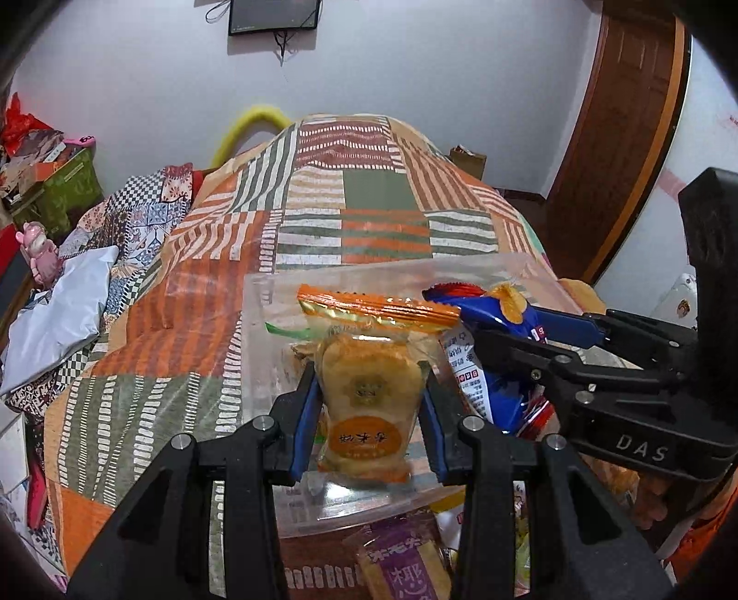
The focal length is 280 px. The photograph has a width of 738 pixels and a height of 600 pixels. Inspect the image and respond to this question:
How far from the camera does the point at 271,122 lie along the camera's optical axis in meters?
1.160

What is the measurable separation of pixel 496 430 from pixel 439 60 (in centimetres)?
169.0

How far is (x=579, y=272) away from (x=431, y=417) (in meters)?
2.041

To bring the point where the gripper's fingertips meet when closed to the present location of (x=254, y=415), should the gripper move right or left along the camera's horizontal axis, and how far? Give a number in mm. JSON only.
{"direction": "left", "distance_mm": 54}

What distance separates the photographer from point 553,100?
1335 millimetres

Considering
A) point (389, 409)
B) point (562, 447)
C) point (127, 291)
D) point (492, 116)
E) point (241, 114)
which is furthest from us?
point (492, 116)

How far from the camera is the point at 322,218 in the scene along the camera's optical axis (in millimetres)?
360

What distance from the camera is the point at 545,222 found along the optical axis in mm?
1842

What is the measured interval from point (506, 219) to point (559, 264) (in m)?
1.416

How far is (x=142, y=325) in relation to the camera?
0.800 ft

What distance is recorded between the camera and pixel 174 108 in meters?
0.897

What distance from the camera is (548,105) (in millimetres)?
1372

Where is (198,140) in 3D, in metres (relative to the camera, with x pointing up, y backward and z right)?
(0.799, -1.080, -0.872)

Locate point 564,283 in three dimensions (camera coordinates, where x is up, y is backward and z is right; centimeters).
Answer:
(2.2, -35.6, 29.3)

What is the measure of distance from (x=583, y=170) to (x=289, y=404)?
2.333 meters

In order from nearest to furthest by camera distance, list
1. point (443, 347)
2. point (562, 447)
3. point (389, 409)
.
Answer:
point (562, 447), point (389, 409), point (443, 347)

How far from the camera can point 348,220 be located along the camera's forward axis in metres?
0.363

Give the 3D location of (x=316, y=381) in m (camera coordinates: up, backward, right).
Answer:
(-0.031, -0.101, -0.020)

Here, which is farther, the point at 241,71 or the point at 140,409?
the point at 241,71

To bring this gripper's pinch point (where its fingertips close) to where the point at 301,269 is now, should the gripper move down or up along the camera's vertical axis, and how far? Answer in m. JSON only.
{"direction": "up", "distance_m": 0.068}

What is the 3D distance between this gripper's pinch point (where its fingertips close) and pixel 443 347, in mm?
48

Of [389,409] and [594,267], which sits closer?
[389,409]

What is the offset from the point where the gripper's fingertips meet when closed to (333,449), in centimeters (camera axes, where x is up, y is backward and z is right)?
(-3.2, 1.8, -1.6)

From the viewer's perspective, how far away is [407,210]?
1.320ft

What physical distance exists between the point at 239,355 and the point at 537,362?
21.7cm

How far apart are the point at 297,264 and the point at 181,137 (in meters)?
1.362
